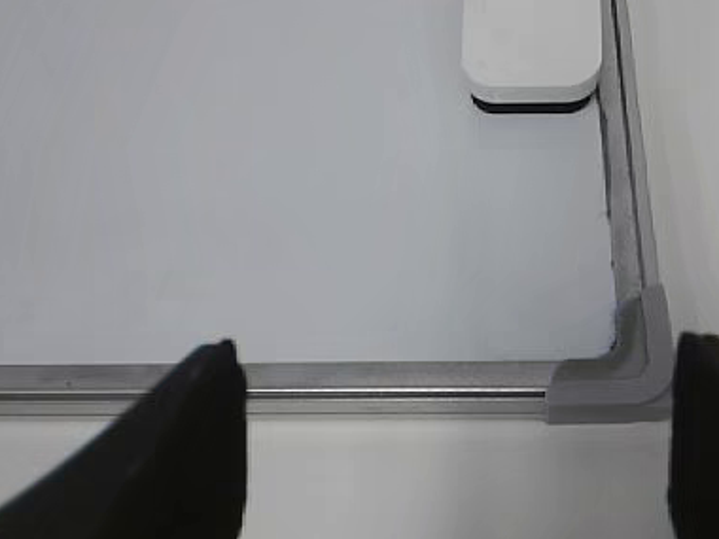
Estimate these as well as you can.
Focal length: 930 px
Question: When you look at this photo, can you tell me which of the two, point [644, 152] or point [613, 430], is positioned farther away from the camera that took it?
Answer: point [644, 152]

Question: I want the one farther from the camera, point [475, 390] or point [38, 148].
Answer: point [38, 148]

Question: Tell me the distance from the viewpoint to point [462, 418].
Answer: 13.7 inches

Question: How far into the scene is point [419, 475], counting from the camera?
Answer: 13.4 inches

